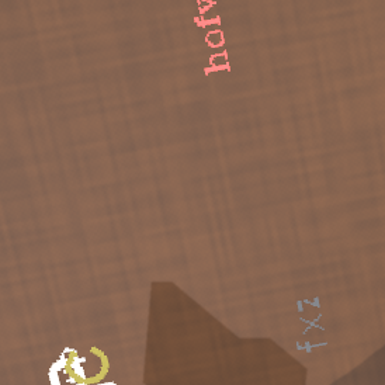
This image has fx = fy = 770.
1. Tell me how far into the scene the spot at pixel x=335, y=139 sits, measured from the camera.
The image puts the spot at pixel x=335, y=139 at a depth of 0.152 meters.
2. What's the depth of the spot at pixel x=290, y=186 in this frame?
The depth of the spot at pixel x=290, y=186 is 0.154 meters.
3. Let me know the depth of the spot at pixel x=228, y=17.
From the lens, the spot at pixel x=228, y=17 is about 0.152 meters away.
